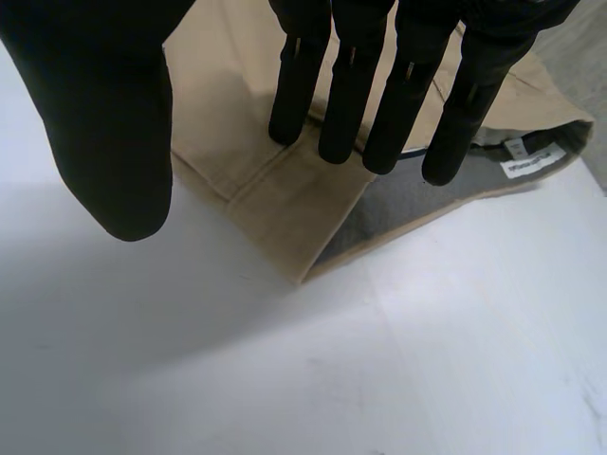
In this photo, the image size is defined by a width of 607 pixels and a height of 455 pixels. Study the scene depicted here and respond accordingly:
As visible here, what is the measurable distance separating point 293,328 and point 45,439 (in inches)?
3.33

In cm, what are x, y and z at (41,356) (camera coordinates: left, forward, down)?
(7.2, 10.3, 3.7)

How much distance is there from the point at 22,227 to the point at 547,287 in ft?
1.10

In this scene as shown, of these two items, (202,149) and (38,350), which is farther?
(202,149)

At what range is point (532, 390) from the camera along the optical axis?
0.22 m

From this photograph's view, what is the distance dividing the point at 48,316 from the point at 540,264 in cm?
33.2

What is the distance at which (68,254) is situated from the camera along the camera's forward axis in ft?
0.39

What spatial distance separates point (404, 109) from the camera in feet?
0.47

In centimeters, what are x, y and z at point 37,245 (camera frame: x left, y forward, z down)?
(8.1, 11.4, 0.7)

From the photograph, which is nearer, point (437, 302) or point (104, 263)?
point (104, 263)

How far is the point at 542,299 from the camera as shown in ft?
0.91

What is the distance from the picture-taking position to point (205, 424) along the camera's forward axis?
118 mm

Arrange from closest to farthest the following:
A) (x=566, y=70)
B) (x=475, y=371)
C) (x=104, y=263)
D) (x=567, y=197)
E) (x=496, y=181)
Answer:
1. (x=104, y=263)
2. (x=475, y=371)
3. (x=496, y=181)
4. (x=567, y=197)
5. (x=566, y=70)

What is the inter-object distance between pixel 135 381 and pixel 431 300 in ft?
0.51

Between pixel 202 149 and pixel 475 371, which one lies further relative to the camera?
pixel 475 371

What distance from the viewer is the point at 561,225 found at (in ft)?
1.23

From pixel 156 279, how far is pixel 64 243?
0.101ft

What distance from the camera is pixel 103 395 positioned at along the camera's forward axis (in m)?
0.11

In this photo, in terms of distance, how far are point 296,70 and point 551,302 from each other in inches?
10.53

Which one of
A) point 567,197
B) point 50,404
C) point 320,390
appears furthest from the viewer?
point 567,197

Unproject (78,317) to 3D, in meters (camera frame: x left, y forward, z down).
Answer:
(0.067, 0.112, 0.028)

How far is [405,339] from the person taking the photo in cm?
18.2

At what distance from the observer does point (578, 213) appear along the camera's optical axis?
0.42m
